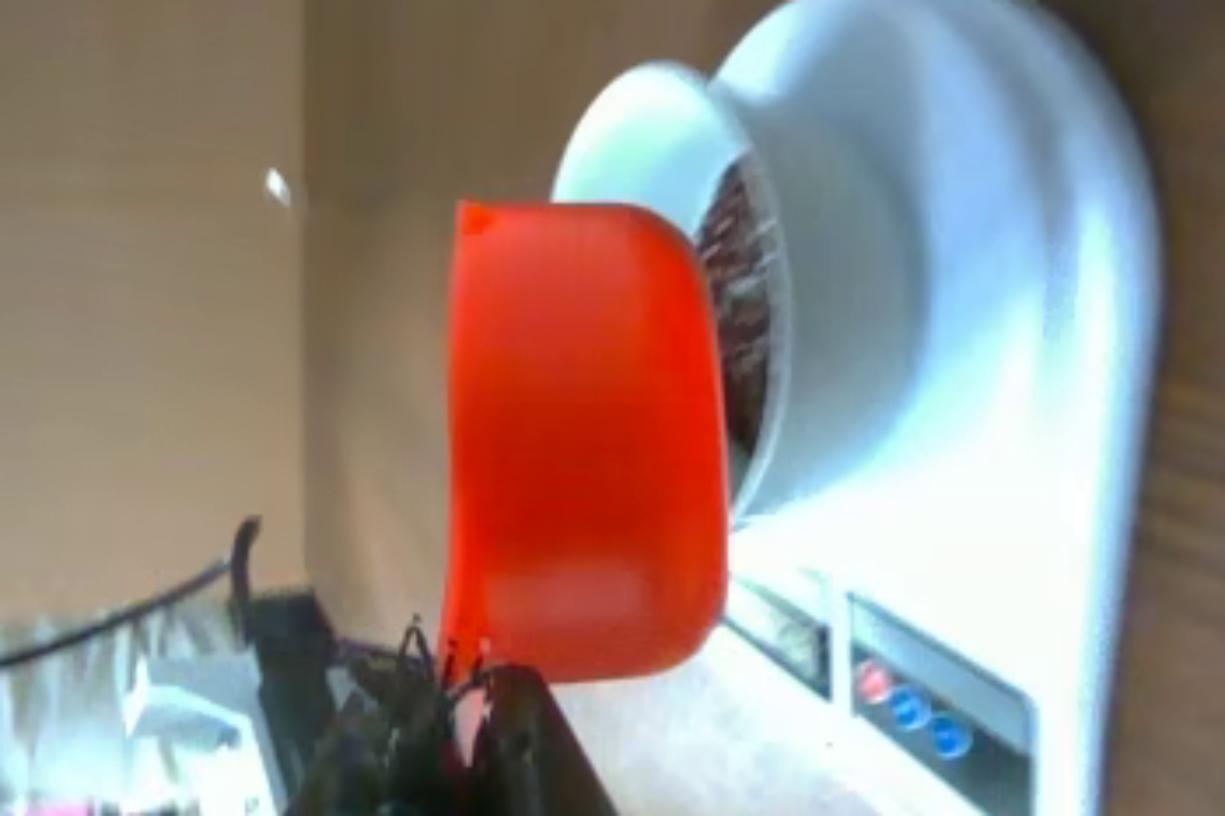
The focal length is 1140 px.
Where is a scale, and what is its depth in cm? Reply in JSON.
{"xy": [915, 106], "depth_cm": 25.9}
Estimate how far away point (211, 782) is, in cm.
29.6
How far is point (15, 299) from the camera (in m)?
1.016
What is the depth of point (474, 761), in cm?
7.4
